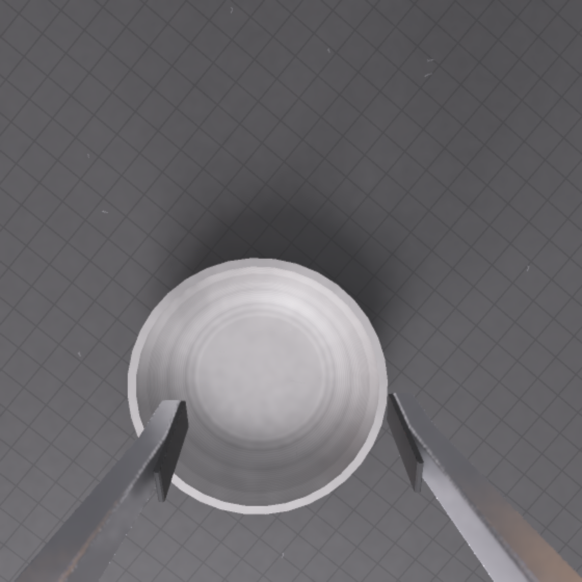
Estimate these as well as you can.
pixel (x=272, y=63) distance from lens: 6.5 in
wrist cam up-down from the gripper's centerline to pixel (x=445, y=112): up 3.8 in
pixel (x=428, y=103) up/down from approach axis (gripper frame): up 3.9 in
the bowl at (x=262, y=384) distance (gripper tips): 1.1 in
